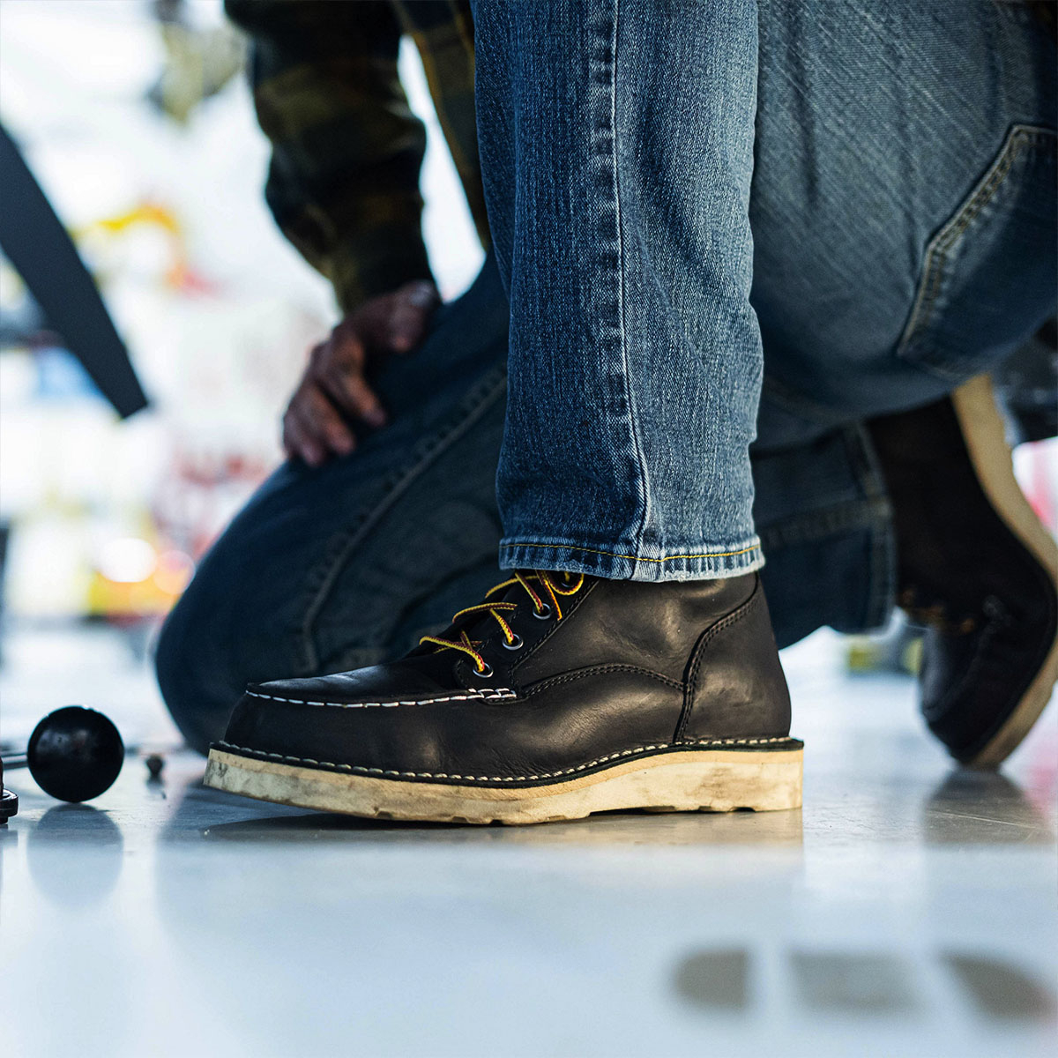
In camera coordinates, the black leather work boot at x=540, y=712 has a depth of 0.80 m.
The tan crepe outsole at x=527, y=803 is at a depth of 0.80 m.
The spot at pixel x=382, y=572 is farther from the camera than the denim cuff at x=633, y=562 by 0.40 m.
